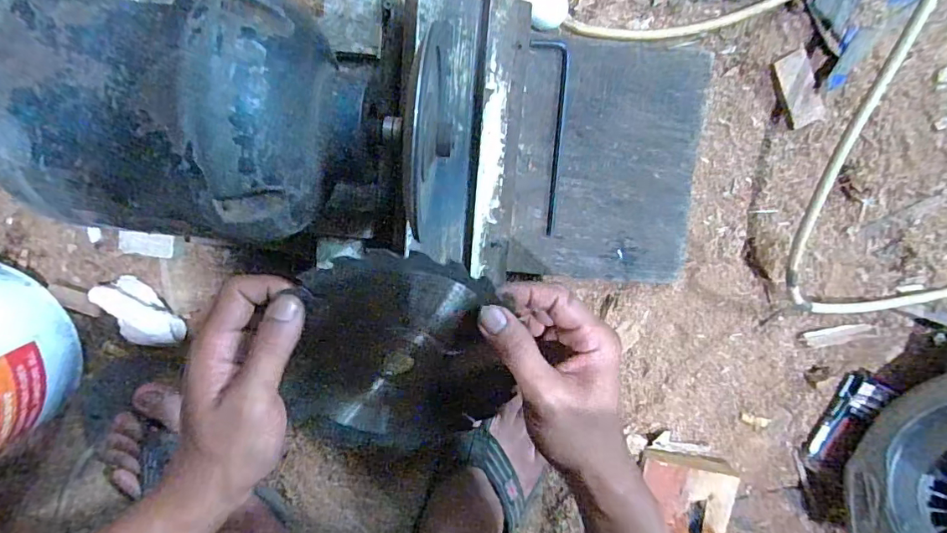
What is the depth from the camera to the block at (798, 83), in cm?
42.9
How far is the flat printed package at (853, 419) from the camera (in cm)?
47.6
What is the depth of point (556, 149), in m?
0.406
